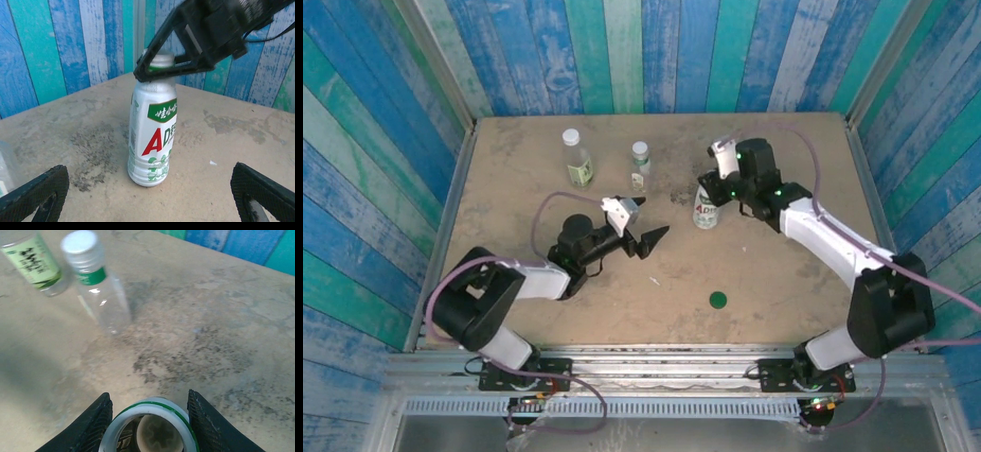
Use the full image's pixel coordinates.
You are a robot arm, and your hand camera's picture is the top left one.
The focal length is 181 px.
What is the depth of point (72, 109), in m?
0.494
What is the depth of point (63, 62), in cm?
54.9
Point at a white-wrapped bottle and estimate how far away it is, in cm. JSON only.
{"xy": [152, 134], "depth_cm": 23.0}
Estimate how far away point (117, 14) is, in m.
0.673
